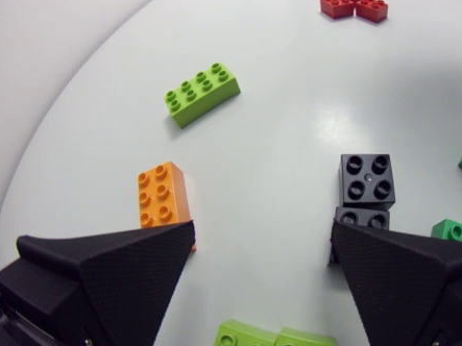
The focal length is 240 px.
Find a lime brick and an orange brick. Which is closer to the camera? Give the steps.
Lime brick: at (201, 92), depth ≈ 19.0 cm
Orange brick: at (163, 194), depth ≈ 14.6 cm
Compare the depths: 14.6 < 19.0
Closer to the camera: orange brick
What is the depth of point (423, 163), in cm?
14.0
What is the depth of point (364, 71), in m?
0.190
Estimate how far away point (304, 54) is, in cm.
21.5
